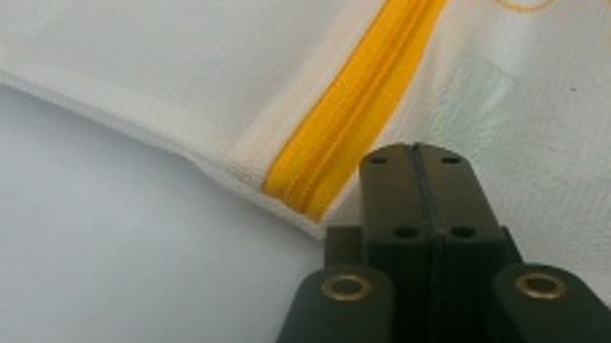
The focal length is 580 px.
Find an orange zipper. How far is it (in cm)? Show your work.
Position in the image: (381, 60)
Opposite edges: (365, 30), (418, 66)
Span in pixels = √((418 - 365)² + (66 - 30)²) = 64 px
Physical span ≈ 1.4 cm
Depth = focal length × physical span / span in pixels = 580 × 1.4 / 64 = 12.7 cm
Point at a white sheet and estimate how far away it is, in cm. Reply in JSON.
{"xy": [6, 296], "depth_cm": 10.9}
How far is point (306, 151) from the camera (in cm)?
11.3
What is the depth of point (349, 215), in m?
0.10
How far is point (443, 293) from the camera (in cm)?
8.1
